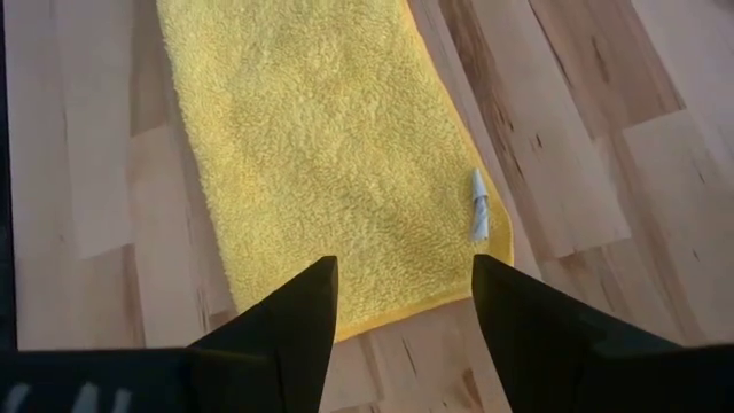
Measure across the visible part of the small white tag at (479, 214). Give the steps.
Physical size ≈ 3.4 cm
Opposite edges: (479, 170), (479, 240)
Apparent size = 240 - 170 = 70 px
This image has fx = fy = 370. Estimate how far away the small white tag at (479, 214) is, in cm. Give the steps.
Depth = focal length · physical size / apparent size = 370 · 3.4 / 70 = 18.0 cm
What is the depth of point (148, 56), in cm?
25.1
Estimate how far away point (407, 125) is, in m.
0.193
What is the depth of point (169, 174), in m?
0.229
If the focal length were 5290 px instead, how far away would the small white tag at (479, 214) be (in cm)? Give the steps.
Depth = focal length · physical size / apparent size = 5290 · 3.4 / 70 = 256.9 cm
